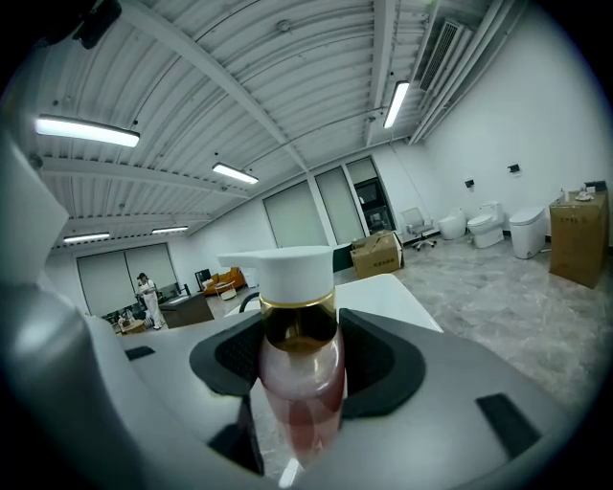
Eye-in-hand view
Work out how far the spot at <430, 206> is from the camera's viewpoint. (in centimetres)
300.5cm
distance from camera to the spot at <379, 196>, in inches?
140.2in
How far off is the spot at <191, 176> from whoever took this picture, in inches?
89.9in
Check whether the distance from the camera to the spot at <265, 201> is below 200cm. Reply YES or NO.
NO
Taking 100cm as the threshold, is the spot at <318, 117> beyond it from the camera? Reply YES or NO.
YES
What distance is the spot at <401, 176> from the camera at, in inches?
124.5in
